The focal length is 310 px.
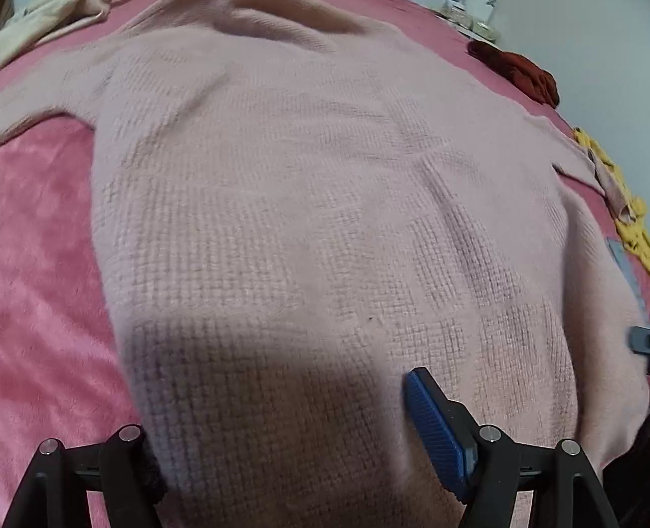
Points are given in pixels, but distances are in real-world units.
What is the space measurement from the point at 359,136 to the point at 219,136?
0.264 feet

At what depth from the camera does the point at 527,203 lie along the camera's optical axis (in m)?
0.204

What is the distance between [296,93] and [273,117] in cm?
3.5

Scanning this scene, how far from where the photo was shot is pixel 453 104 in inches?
9.65

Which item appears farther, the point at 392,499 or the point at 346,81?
the point at 346,81

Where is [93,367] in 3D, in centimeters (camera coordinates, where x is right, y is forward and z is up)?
(-8.0, 8.1, -3.5)

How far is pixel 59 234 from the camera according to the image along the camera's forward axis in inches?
3.84

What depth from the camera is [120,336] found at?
74 millimetres

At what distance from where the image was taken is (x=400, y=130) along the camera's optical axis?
18.7 centimetres

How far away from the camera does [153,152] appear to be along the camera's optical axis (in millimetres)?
107

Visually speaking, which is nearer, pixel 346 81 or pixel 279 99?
pixel 279 99

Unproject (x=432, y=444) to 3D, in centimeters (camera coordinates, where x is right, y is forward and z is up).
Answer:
(3.3, 7.8, -5.3)

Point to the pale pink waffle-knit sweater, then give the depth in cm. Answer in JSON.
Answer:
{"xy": [310, 210], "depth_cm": 12.9}

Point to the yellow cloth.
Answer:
(630, 210)

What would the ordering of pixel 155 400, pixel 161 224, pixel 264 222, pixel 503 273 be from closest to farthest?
pixel 155 400
pixel 161 224
pixel 264 222
pixel 503 273

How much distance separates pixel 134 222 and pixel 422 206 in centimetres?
13.3

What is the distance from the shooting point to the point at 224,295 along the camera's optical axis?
0.087 meters

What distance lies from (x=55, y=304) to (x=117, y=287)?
0.042 metres

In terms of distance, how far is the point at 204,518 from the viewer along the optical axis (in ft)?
0.199
